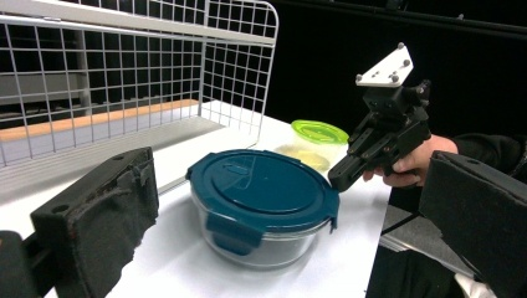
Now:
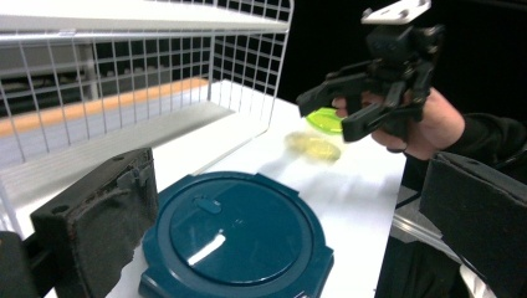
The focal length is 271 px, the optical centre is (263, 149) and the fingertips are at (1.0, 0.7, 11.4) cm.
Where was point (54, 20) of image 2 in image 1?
[39, 5]
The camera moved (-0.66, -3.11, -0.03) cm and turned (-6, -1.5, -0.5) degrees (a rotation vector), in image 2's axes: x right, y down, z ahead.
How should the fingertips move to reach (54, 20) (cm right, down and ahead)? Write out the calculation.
In image 1: (39, 5)
Lens distortion: small
With the camera's turn undone = (39, 5) rotated by (6, 1.5, 0.5) degrees = (38, -32)
Disparity in y = -32 - 20 = -52 px
Pixels from centre = -32 - 149 = -181 px
Depth = (focal length * move down - pixels from centre * move ahead) / disparity = (271 * (-3.11) - (-181) * (-0.03)) / (-52) = (-842.81 - 5.43) / (-52) = -848.24 / (-52) = 16.3 cm
Right of the camera: about -12.8 cm
Down from the camera: about -7.9 cm
Offset = (right, down, depth) - fingertips = (-12.8, -7.9, 16.3) - (1.0, 0.7, 11.4) = (-13.8, -8.6, 4.9) cm
Between the fingers? no
